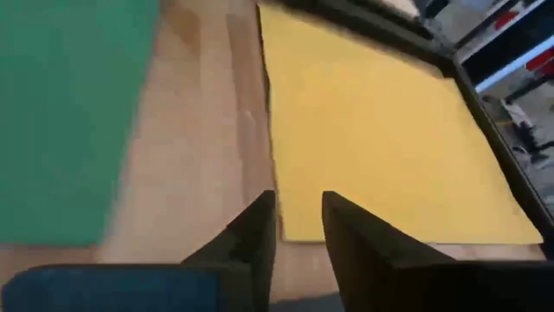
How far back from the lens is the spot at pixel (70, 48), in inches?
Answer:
6.0 in
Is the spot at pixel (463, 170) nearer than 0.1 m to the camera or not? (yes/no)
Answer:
no
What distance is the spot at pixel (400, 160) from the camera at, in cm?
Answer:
24.8 cm
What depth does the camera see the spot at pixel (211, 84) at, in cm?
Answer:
18.9 cm
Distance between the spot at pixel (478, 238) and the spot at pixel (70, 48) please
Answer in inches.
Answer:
13.3 in
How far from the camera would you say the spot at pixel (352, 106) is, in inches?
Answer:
10.0 in
